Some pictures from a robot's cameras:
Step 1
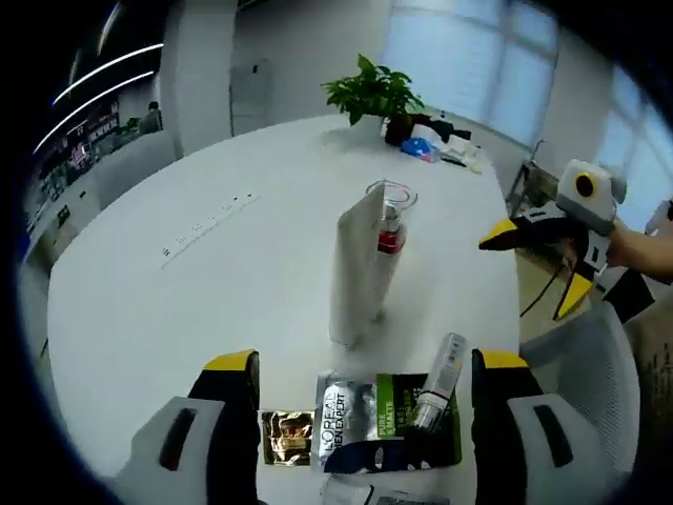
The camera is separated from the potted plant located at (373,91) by 67.2 cm.
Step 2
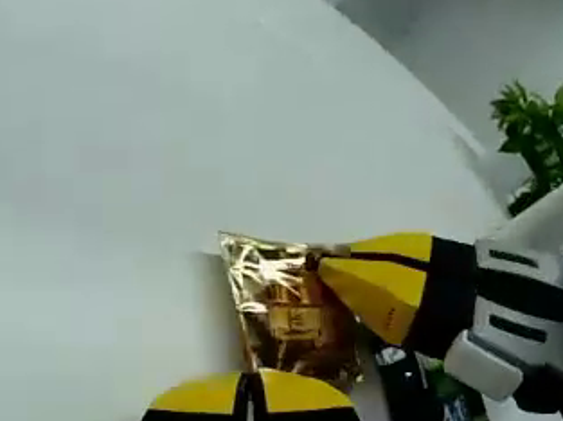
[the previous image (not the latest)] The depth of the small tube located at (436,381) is 19.0 cm.
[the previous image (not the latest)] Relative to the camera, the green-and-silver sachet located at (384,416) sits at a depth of 18.5 cm.
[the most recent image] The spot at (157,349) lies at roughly 11.2 cm from the camera.
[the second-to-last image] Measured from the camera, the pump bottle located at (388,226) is 18.3 cm away.
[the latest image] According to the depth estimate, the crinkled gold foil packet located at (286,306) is 14.8 cm from the camera.
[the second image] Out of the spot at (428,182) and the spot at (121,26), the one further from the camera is the spot at (428,182).
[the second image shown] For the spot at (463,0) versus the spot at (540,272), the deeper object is the spot at (463,0).
